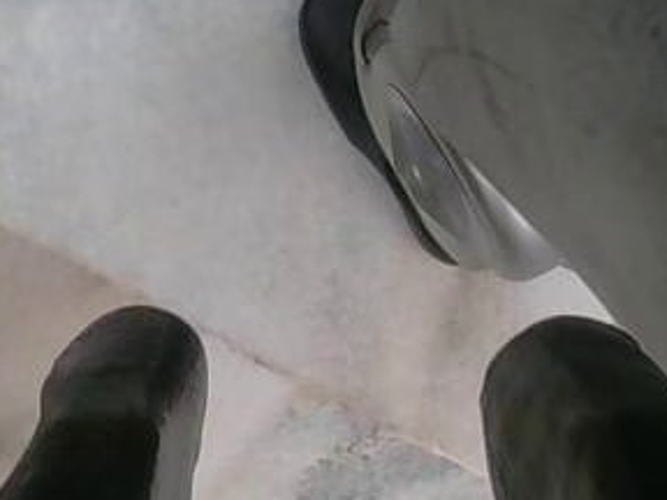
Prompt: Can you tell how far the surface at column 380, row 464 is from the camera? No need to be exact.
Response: about 63 centimeters

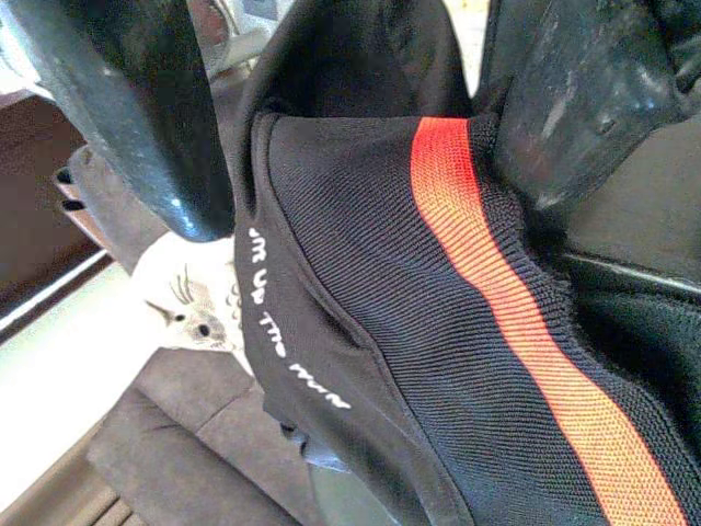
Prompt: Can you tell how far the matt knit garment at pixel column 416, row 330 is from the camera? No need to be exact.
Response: about 10 centimeters

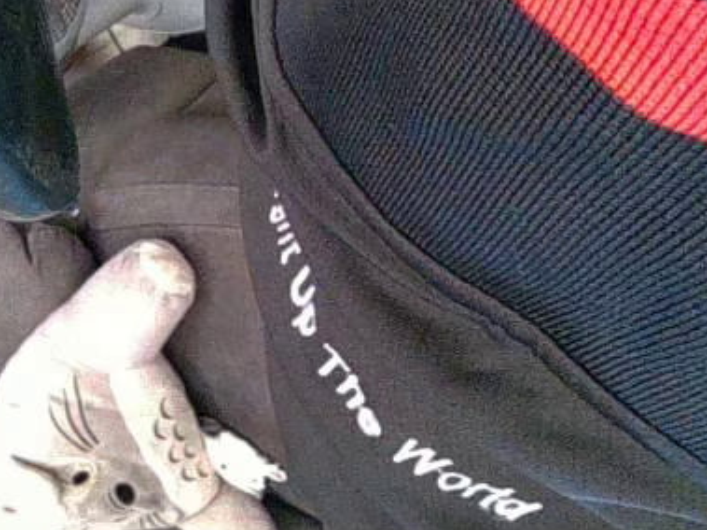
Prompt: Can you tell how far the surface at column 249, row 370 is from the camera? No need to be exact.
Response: about 65 centimeters

